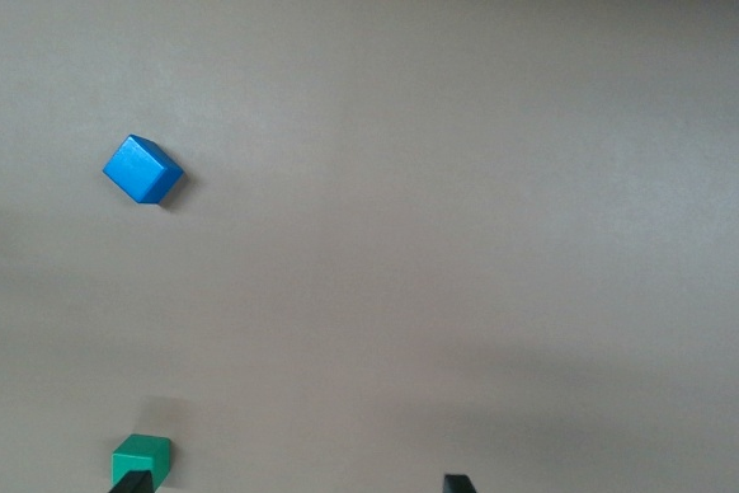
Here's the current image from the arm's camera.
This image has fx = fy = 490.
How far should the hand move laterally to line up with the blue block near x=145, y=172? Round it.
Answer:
Approximately 18 centimeters left.
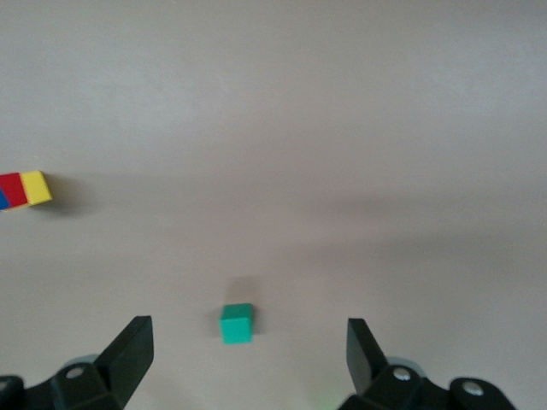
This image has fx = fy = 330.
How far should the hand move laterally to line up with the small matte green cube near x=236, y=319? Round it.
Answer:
Approximately 5 centimeters left.
